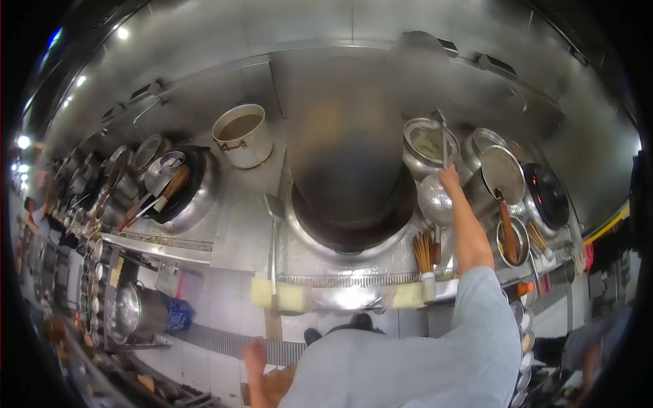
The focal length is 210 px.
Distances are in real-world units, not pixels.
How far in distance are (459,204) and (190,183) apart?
1197 millimetres

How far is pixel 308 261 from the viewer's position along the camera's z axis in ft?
2.800

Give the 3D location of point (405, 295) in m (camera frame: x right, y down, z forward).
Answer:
(0.290, 0.351, 0.712)

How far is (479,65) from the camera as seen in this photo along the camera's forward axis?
32.46 inches

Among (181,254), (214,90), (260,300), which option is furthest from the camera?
(214,90)

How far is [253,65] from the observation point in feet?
2.906

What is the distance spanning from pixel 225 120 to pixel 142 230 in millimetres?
981

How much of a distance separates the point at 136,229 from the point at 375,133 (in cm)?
172.7

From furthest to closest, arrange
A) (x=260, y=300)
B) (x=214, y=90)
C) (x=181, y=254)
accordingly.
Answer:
(x=214, y=90) → (x=181, y=254) → (x=260, y=300)

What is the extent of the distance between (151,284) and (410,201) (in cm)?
234.8

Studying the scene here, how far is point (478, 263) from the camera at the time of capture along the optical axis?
361 mm

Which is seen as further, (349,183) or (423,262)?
(349,183)

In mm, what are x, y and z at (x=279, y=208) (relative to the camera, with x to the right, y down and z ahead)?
(-226, 18, 919)

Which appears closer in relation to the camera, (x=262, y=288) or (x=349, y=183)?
(x=262, y=288)

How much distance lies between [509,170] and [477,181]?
0.204 meters

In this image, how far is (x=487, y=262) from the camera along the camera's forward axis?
0.352 meters

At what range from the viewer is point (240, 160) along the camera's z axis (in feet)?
3.201

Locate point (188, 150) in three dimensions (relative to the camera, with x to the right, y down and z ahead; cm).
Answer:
(-84.5, -32.2, 101.5)

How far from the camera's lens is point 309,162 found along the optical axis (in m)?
1.009

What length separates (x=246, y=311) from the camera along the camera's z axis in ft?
4.772

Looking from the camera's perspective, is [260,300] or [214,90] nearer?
[260,300]

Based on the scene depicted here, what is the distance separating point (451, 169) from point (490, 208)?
625 mm

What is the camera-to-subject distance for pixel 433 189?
92.4 centimetres
